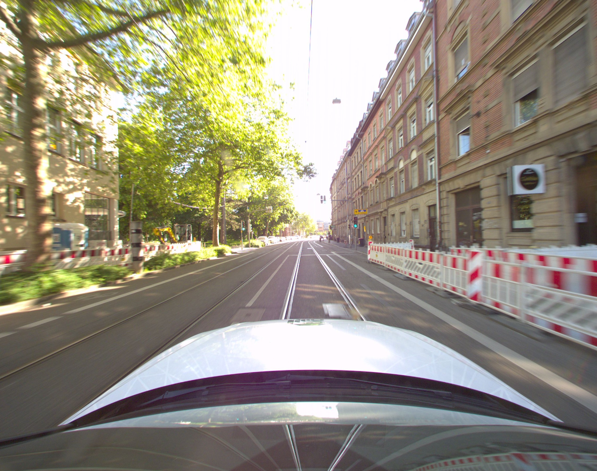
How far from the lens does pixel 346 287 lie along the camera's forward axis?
21.3ft

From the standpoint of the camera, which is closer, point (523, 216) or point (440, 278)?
point (440, 278)

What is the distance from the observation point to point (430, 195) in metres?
13.5

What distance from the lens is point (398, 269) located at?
8.60 metres

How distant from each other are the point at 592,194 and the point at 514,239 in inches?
92.5

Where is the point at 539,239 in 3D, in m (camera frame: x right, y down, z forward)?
(7.78, 0.17, 7.36)

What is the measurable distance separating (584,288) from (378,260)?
8197 mm

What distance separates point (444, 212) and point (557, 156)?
546cm

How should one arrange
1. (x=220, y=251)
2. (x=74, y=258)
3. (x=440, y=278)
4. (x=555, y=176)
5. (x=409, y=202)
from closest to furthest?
(x=440, y=278) < (x=555, y=176) < (x=74, y=258) < (x=409, y=202) < (x=220, y=251)

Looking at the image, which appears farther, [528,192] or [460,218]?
[460,218]

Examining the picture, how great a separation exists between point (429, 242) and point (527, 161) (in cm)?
704

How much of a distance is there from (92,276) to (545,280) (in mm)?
11436

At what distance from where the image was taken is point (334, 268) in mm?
10124

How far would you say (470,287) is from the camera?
4.66m

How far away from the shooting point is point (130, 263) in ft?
35.1

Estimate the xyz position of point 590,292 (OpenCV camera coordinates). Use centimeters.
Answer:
(358, 72, 278)

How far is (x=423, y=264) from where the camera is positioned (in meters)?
6.77

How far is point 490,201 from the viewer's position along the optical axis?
9128 millimetres

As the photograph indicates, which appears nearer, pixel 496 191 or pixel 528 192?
pixel 528 192

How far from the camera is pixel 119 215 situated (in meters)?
19.0

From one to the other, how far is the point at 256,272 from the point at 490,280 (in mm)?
7716

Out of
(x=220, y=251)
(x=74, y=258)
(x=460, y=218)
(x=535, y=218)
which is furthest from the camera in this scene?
(x=220, y=251)

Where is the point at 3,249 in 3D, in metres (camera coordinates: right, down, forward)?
(-13.23, 0.68, 9.88)
